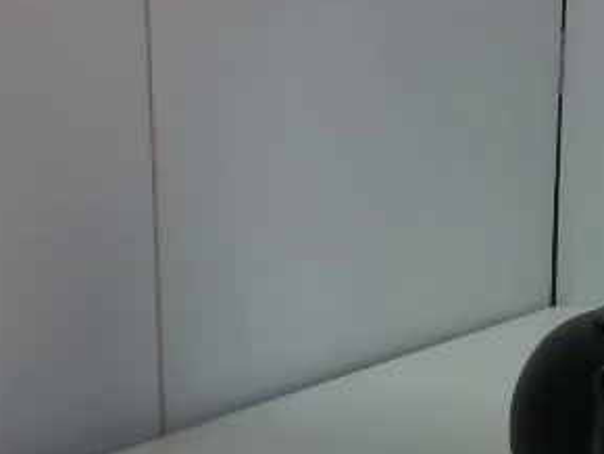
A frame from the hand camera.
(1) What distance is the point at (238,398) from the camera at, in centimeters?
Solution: 70.0 centimeters
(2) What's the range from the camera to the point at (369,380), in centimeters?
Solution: 76.1 centimeters
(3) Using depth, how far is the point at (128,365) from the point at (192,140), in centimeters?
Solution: 11.8 centimeters
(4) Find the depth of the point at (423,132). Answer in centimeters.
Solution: 81.3 centimeters
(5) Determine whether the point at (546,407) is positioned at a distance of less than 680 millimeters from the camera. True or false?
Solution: true
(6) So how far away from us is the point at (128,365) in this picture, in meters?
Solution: 0.633 meters
